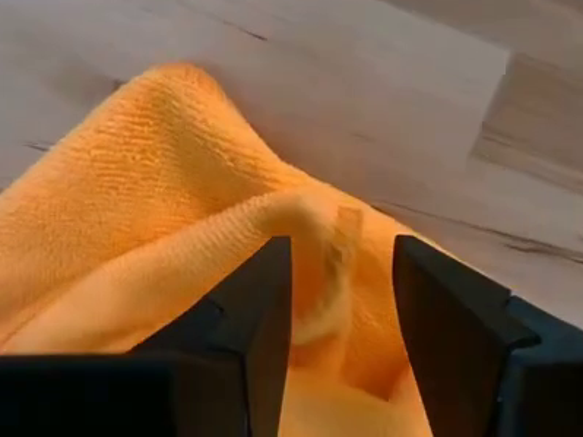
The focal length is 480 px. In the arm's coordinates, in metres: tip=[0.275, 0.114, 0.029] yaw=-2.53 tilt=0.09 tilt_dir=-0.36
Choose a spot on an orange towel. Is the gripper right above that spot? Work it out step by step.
Orange towel: at (159, 193)
Where the gripper would land: (348, 233)
Error right in the image ≈ -0.053 m
Error up in the image ≈ 0.005 m
Image right, in the arm's axes = (cos(yaw), sin(yaw)) = (cos(-2.53), sin(-2.53)) = (-0.819, -0.574)
Image up, in the arm's axes = (-sin(yaw), cos(yaw)) = (0.574, -0.819)
Move = error right × image right + error up × image up = -0.053 × (-0.819, -0.574) + 0.005 × (0.574, -0.819) = (0.046, 0.026) m
Target = tip + move = (0.275, 0.114) + (0.046, 0.026) = (0.321, 0.140) m
Distance to move = √(0.046² + 0.026²) = 0.053 m
Lined up (within 0.02 m)? 0.053 ≥ 0.02, so no
